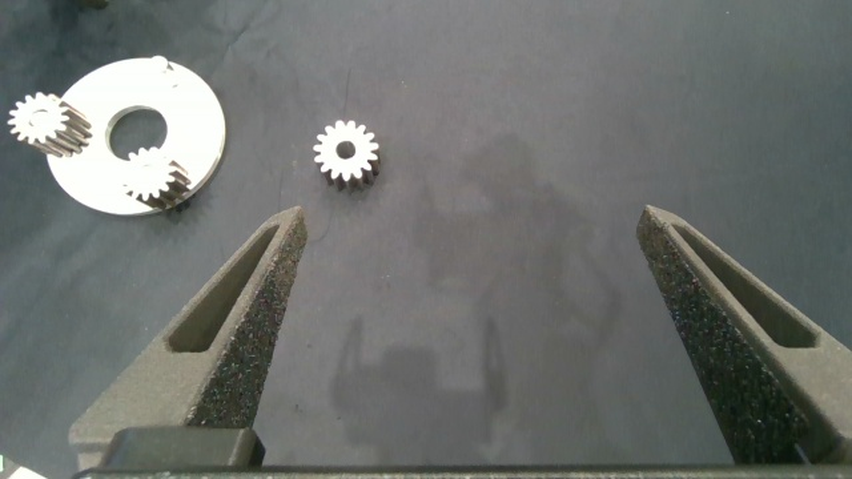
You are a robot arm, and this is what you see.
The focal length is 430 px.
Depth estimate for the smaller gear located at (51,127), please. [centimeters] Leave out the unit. 32.5
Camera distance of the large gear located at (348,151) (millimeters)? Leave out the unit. 356
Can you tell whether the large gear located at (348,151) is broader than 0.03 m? yes
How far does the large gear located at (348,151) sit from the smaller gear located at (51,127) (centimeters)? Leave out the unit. 22.2
